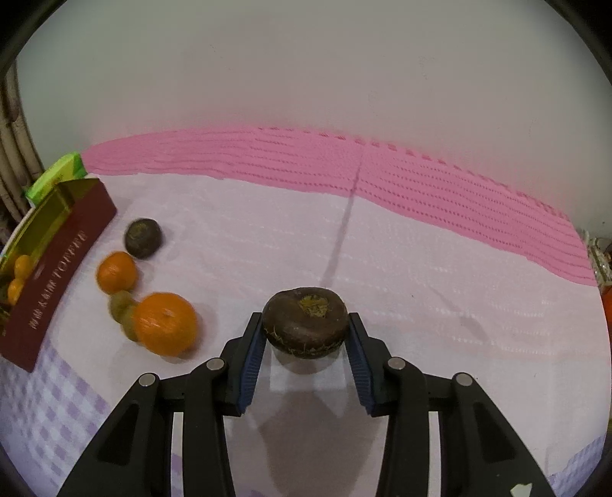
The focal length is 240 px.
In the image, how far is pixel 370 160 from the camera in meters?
0.270

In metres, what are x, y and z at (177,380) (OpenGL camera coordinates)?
(-0.048, -0.045, -0.071)

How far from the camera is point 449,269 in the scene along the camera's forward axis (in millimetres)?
177

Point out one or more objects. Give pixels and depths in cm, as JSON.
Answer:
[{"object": "pink mat", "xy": [421, 184], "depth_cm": 24.9}, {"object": "dark brown fruit", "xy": [306, 327], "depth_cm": 9.9}]

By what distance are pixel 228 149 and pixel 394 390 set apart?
32.4cm

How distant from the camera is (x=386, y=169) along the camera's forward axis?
262 millimetres

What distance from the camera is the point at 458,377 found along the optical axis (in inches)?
2.49

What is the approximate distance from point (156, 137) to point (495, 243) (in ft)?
1.834

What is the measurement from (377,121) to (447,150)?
115 mm

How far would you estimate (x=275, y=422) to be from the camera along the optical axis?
0.110m

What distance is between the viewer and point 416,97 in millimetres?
237

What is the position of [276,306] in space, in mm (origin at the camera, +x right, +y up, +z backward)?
(-13, -22, -107)

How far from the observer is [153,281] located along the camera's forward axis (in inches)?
6.43

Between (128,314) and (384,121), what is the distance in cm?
36.3

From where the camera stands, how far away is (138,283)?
0.528 ft

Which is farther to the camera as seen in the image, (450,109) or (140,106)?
(140,106)

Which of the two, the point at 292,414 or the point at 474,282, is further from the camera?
the point at 474,282

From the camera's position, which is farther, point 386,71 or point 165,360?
point 386,71
